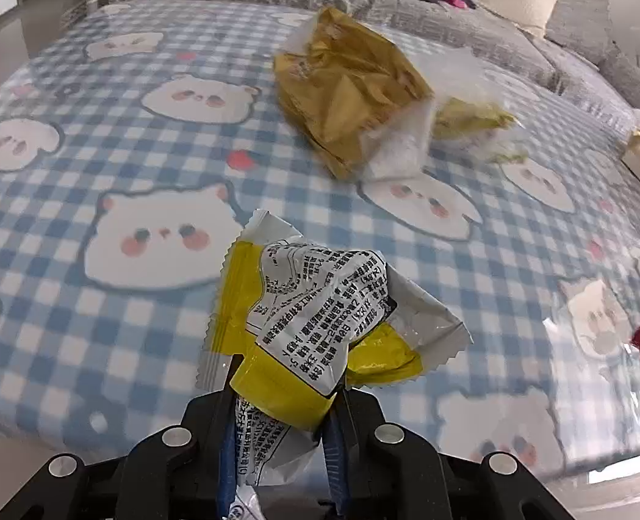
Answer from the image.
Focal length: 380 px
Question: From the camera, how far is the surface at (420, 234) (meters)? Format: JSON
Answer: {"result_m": 0.252}

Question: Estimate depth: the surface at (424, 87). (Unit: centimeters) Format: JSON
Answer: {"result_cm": 21.5}

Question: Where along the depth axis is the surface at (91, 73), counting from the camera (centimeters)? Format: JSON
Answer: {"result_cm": 30.6}

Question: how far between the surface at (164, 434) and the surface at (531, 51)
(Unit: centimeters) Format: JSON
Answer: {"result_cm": 137.8}

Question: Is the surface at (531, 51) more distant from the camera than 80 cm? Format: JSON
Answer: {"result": true}

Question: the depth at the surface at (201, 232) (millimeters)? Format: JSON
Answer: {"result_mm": 215}

